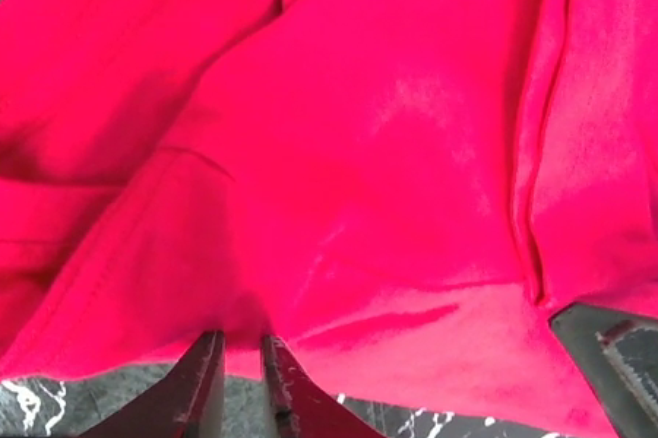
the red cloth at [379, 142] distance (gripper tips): 6.7 cm
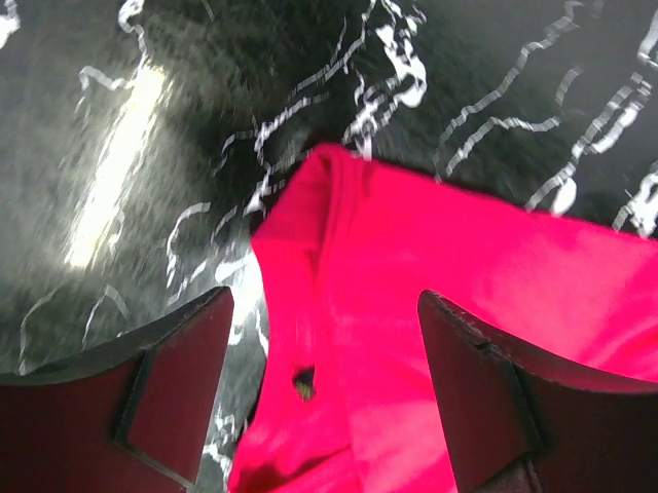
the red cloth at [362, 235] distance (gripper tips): 3.9 cm
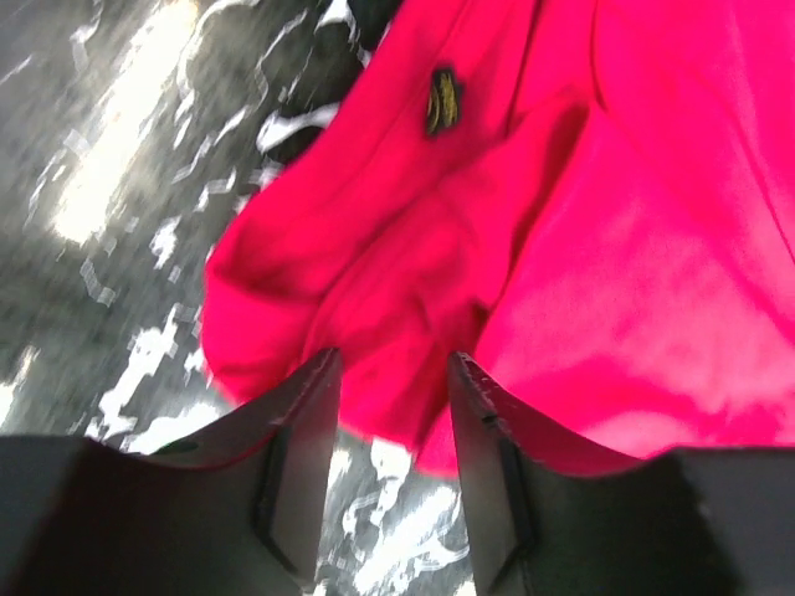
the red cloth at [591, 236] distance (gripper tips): 7.2 cm
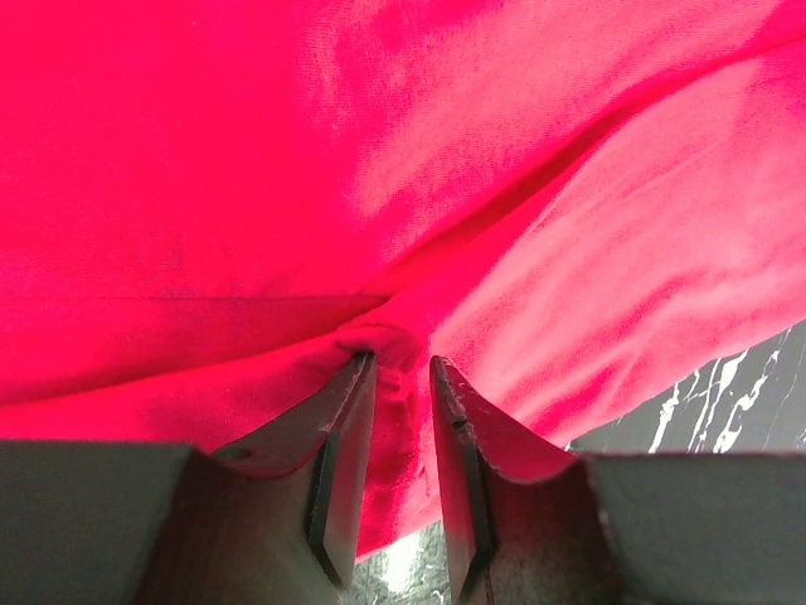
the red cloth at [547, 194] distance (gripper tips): 7.1 cm
